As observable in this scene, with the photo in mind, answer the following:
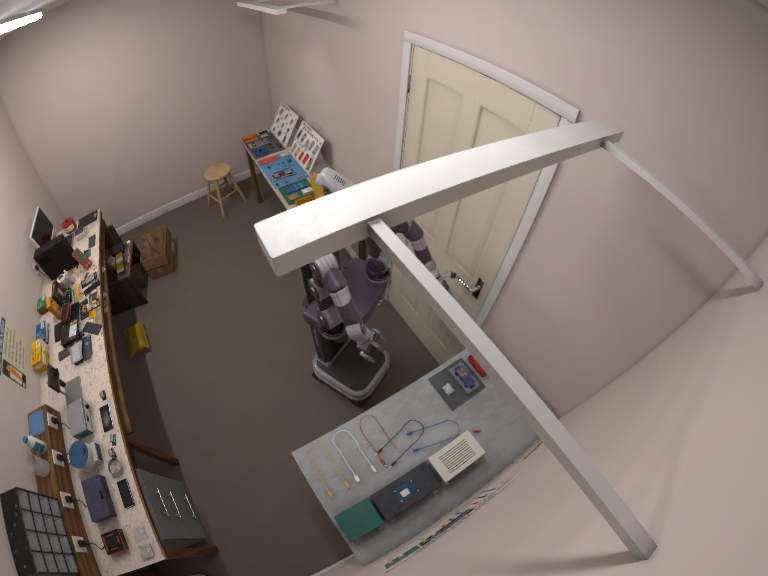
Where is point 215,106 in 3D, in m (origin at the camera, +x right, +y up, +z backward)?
(-1.722, 1.855, -3.003)

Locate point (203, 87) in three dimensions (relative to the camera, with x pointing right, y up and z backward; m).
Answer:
(-1.775, 1.972, -2.776)

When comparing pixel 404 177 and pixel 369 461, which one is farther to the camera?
pixel 369 461

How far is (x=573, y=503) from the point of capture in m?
0.440

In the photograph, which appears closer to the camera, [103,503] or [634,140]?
[634,140]

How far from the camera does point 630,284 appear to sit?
96.9 cm

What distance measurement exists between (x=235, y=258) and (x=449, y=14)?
2.737 meters

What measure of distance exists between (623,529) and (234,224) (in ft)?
12.226

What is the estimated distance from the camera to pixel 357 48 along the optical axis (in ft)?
5.447

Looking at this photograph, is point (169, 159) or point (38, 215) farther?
point (169, 159)

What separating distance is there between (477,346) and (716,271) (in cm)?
92.5

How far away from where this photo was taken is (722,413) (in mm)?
262

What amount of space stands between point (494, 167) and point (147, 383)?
2.901m

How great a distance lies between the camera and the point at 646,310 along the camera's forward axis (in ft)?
3.092

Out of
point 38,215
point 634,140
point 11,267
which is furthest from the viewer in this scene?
point 38,215

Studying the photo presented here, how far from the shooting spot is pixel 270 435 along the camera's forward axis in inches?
86.14

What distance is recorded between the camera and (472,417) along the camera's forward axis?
1556mm

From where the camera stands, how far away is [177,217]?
3.435 metres

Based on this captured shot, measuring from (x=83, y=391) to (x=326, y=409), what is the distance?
162.2cm

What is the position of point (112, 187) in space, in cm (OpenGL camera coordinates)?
(-285.5, 105.7, -284.9)

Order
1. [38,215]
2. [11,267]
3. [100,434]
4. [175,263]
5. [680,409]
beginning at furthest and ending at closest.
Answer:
1. [175,263]
2. [38,215]
3. [11,267]
4. [100,434]
5. [680,409]

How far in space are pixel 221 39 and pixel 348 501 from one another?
373.3cm

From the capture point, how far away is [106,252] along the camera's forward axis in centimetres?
257.8
